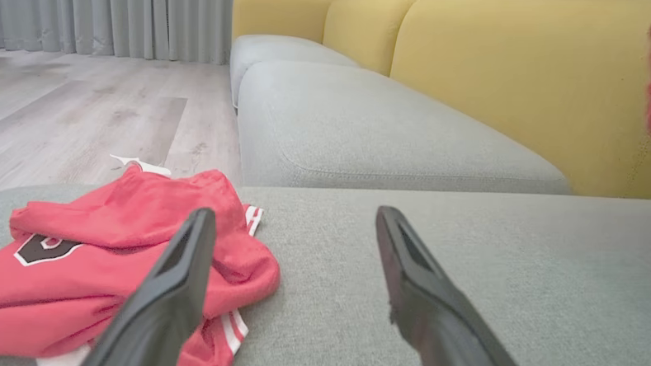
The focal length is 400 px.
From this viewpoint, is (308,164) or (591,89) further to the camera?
(591,89)

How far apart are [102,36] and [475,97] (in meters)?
3.30

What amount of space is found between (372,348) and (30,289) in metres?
0.20

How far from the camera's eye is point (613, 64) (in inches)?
29.71

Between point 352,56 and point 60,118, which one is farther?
point 352,56

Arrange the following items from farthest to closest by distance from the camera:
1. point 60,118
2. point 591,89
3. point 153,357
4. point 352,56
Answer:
1. point 352,56
2. point 60,118
3. point 591,89
4. point 153,357

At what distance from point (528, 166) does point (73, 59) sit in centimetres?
335.3

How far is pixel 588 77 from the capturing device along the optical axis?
80.2 cm

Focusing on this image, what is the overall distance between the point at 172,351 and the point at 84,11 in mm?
3944

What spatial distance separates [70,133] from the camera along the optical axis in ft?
5.12

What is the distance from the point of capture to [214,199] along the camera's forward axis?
305mm

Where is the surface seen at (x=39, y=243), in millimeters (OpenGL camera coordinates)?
(-187, -40, -247)

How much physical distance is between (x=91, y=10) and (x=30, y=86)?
4.525ft

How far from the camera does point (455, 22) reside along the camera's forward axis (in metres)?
1.27

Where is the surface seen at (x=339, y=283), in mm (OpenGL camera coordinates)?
(10, -73, -291)

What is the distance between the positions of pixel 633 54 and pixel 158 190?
0.82 meters

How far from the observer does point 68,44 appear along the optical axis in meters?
3.24

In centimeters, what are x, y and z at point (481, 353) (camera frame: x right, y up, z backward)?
(2.5, -2.8, -6.7)

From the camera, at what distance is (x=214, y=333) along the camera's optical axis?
0.22m

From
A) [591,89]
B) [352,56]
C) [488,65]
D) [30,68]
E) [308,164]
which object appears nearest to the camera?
[308,164]

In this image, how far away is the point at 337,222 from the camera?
381 mm

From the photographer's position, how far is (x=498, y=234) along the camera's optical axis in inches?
15.53
